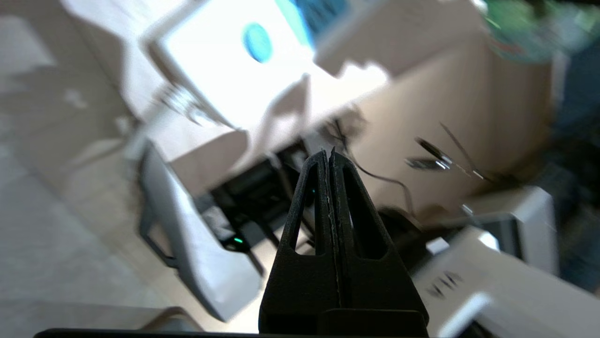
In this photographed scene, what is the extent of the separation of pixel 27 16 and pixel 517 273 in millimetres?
982

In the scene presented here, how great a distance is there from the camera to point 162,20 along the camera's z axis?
0.495 feet

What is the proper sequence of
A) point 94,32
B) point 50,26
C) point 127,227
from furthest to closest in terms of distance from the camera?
point 127,227
point 50,26
point 94,32

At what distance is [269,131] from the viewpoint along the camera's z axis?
21.5cm

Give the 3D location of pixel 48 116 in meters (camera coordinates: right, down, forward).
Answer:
(-0.602, -0.137, 0.720)

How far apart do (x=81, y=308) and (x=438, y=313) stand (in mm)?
1065

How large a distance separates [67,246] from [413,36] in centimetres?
100.0

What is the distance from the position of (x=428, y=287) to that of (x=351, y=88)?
20.5 centimetres

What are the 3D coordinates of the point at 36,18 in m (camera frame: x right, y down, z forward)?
(-0.583, -0.342, 0.667)

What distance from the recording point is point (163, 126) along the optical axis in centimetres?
16.9

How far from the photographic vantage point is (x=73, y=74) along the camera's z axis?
0.717 m

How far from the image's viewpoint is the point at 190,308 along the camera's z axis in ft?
3.685

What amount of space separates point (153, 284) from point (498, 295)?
1040mm

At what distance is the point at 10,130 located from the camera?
2.280 ft

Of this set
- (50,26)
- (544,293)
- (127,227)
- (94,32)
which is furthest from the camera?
(127,227)

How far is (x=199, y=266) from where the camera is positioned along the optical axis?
81.8 centimetres

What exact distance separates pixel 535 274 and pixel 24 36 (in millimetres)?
977

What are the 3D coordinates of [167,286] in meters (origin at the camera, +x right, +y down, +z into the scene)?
(-0.460, 0.388, 1.046)

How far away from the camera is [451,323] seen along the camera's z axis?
26.2 centimetres

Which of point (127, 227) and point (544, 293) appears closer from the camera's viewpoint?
point (544, 293)

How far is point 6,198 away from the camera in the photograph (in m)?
0.734

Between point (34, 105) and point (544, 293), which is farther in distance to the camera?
point (34, 105)
